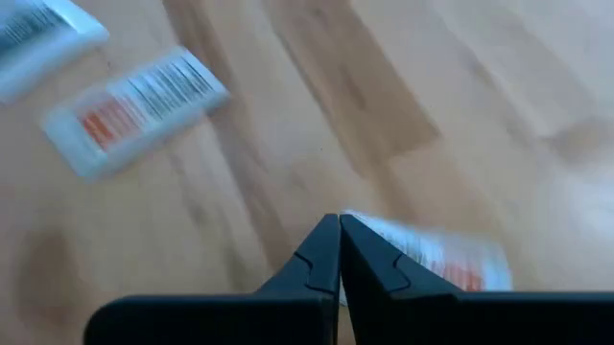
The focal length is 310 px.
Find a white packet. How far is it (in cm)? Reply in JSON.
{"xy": [103, 127], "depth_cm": 11.8}
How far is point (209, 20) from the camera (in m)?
0.145
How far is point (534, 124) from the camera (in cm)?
14.4
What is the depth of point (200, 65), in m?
0.134
